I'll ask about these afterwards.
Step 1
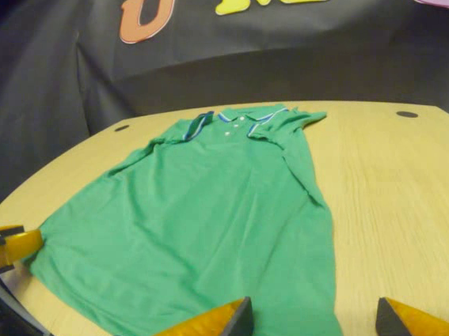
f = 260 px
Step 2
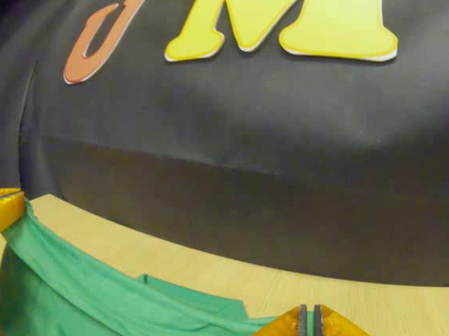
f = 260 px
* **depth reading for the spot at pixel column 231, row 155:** 33.7 cm
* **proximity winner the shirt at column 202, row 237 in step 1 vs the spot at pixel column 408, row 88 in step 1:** The shirt at column 202, row 237 in step 1
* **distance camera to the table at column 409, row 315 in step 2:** 22.0 cm
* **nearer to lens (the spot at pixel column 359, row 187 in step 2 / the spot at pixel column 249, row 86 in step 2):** The spot at pixel column 359, row 187 in step 2
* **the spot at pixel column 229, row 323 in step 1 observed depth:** 11.1 cm
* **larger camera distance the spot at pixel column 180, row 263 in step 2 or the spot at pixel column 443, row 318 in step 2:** The spot at pixel column 180, row 263 in step 2
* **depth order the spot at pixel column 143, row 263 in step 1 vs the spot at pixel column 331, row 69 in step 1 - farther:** The spot at pixel column 331, row 69 in step 1
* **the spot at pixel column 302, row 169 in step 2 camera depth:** 29.6 cm
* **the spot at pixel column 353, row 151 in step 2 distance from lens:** 26.1 cm
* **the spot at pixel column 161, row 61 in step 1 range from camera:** 81.5 cm
